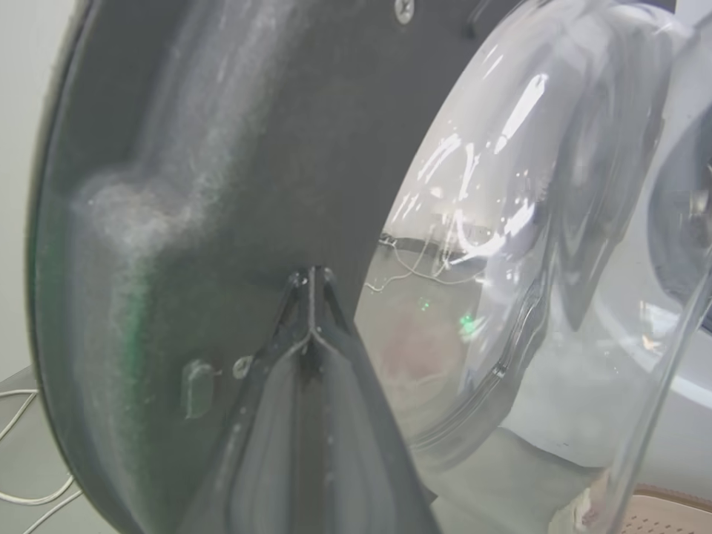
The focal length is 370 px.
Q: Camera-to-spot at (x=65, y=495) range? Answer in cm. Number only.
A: 55.6
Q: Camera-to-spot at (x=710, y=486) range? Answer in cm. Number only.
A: 50.7
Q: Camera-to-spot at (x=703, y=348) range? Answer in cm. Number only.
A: 45.5
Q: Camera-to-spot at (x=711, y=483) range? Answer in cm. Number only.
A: 50.5
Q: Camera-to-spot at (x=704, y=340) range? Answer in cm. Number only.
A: 45.0
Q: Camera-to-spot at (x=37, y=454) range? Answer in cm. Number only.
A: 61.3
